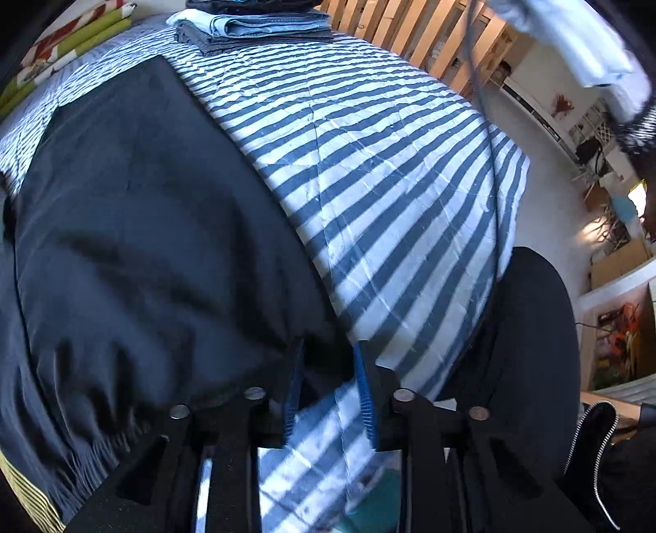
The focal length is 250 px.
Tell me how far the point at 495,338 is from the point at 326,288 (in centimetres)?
13.6

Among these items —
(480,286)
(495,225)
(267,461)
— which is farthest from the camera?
(495,225)

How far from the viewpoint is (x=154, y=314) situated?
0.372 feet

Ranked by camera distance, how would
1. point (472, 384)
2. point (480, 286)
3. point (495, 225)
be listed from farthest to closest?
point (495, 225) > point (480, 286) > point (472, 384)

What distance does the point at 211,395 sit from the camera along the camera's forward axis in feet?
0.36

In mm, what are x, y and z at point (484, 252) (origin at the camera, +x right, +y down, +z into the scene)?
(134, -24, 188)

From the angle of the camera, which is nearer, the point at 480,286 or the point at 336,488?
the point at 336,488

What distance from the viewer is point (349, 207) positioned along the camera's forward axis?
17.9 centimetres

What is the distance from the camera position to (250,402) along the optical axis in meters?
0.07

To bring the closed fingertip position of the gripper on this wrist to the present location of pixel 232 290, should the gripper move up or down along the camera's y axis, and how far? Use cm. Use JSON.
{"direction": "up", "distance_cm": 2.9}

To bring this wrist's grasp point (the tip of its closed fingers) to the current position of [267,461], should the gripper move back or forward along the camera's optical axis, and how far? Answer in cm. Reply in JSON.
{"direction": "back", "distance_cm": 2.4}

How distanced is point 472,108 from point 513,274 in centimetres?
39.2

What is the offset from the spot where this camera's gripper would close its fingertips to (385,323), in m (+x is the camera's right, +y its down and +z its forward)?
(0.034, -0.009, 0.017)

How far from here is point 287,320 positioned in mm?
132

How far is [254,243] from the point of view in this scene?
0.14 meters

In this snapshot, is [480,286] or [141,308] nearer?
[141,308]

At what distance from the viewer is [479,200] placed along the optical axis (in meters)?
0.22

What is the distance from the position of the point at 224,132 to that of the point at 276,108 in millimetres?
71

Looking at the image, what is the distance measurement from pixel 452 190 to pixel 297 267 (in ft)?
0.58

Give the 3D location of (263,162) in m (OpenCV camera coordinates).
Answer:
(-0.052, -0.093, 0.179)

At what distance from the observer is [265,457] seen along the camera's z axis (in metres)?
0.11

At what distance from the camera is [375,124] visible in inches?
9.21

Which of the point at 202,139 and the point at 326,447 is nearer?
the point at 326,447

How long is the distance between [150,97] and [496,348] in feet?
1.36

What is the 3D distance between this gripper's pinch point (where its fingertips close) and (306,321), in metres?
0.02

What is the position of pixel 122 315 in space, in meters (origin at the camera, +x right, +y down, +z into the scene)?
(-0.116, 0.020, 0.106)

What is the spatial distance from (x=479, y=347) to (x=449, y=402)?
0.154 ft
